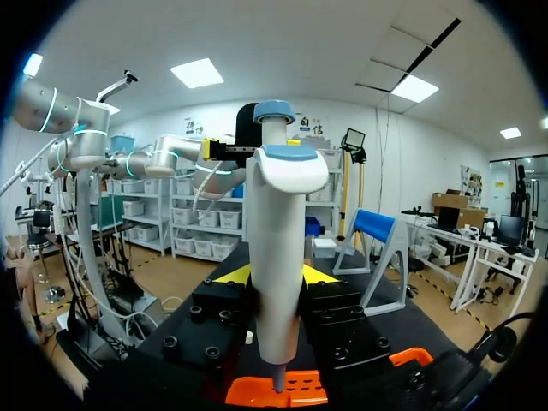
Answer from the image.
From this vantage point, how far off is the spot at (x=326, y=147) in m? Use a full sentence.
Measured from the camera, the spot at (x=326, y=147) is 2.64 m away.
which is nearer, the spot at (x=288, y=98) or the spot at (x=153, y=290)
Use a full sentence.
For the spot at (x=288, y=98) versus the spot at (x=153, y=290), closer to the camera is the spot at (x=153, y=290).
Where along the depth axis is the spot at (x=327, y=142), counting from the camera in m? Use a full sentence.
The distance between the lens and the spot at (x=327, y=142) is 2.63 m.
Looking at this photo, what's the depth of the spot at (x=298, y=130) in m? Use a full sentence.
The estimated depth of the spot at (x=298, y=130) from the camera is 2.66 m.
What's the distance from my viewpoint to the spot at (x=145, y=231) in m? Use a full sentence.
From where the picture was taken, the spot at (x=145, y=231) is about 2.43 m away.
